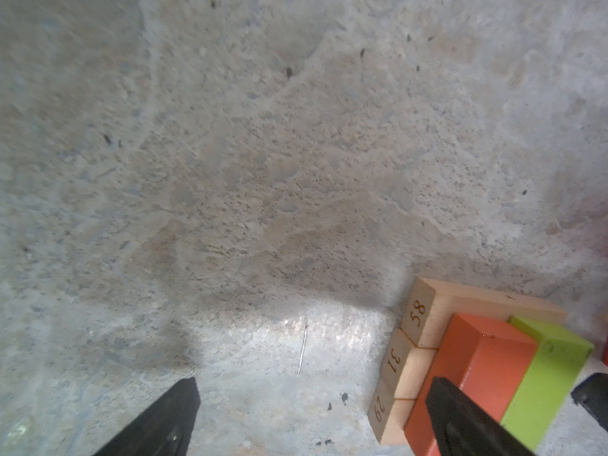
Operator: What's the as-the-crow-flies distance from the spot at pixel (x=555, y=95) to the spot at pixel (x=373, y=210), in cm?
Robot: 8.5 centimeters or so.
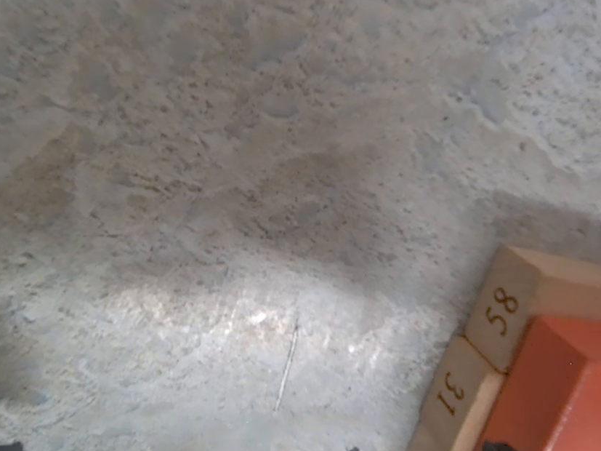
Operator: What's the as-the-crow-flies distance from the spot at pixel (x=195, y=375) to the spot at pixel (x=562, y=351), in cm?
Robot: 7.8 centimeters or so.
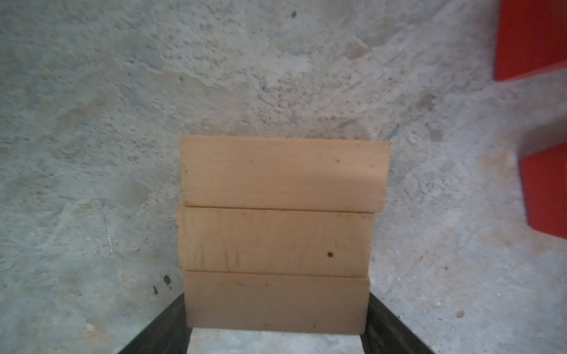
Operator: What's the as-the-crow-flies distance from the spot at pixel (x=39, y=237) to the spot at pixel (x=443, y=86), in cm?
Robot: 18.6 centimeters or so.
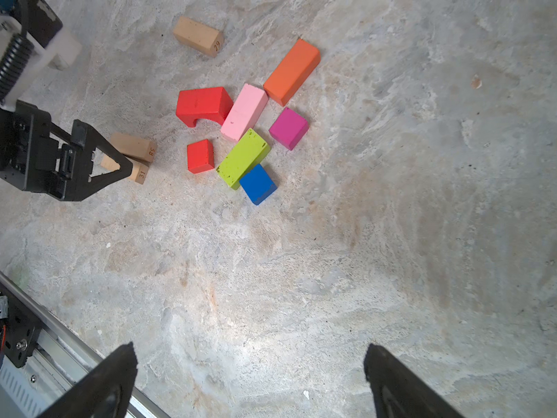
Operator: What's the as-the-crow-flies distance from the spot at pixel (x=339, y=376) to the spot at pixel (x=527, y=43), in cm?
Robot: 31.2 centimeters or so.
